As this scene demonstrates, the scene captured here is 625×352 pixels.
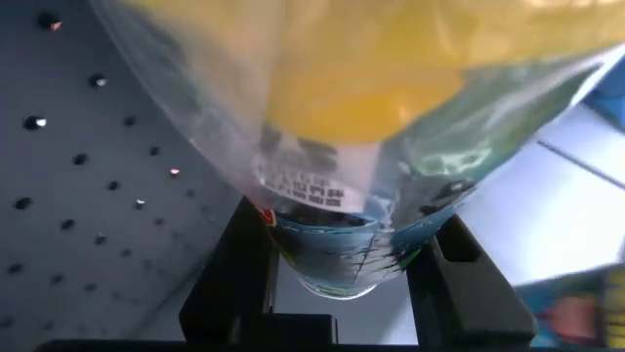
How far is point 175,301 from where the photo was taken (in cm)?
24.9

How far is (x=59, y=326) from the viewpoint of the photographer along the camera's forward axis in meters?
0.17

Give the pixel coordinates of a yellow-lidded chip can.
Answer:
[332,147]

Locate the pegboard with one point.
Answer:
[87,176]
